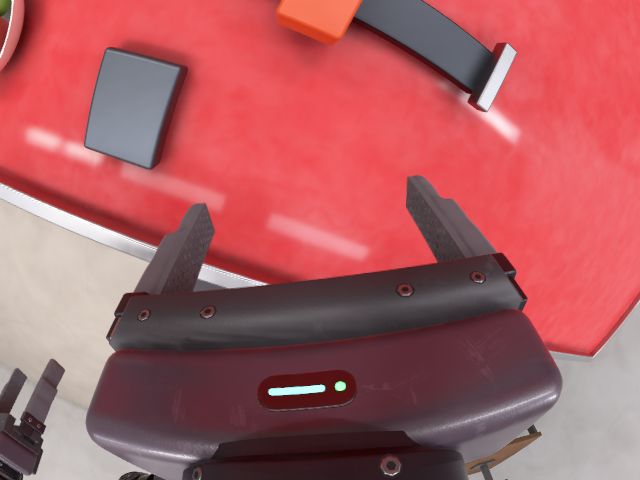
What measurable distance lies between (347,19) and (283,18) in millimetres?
53

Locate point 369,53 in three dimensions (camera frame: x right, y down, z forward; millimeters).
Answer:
(53, -201, 277)

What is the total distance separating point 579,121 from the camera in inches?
12.92

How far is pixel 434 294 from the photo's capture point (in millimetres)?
69

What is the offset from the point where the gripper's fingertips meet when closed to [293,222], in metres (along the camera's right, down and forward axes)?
(-0.026, -0.002, 0.208)

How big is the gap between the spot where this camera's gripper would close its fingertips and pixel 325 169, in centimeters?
18.9

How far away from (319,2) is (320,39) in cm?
4.5

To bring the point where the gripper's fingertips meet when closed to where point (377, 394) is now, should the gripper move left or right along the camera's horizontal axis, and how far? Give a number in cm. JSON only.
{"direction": "right", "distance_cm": 1.8}

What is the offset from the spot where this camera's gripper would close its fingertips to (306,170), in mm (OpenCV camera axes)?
(-8, -60, 176)

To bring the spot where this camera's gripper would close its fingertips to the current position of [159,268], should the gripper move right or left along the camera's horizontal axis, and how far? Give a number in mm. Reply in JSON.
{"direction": "left", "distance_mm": 58}

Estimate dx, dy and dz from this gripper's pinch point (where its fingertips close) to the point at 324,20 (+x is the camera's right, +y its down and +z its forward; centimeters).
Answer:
(1.1, -15.7, 3.5)

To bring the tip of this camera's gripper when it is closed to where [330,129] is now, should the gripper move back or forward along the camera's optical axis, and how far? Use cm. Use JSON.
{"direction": "forward", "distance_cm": 15.5}

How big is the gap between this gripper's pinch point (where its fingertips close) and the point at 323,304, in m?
0.098

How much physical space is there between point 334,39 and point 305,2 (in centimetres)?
4.1

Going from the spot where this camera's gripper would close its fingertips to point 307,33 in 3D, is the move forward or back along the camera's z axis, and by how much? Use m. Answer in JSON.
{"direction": "forward", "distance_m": 0.065}

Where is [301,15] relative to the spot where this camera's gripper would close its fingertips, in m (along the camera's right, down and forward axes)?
(-0.008, -0.160, 0.031)

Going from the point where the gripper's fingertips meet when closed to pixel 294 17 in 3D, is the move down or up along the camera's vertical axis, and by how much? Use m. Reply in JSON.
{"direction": "up", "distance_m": 0.158}

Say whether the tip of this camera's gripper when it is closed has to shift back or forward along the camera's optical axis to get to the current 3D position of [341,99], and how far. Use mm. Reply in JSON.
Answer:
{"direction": "forward", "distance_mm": 139}

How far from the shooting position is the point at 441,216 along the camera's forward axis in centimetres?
12.0

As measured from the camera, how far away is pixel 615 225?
1.487 ft
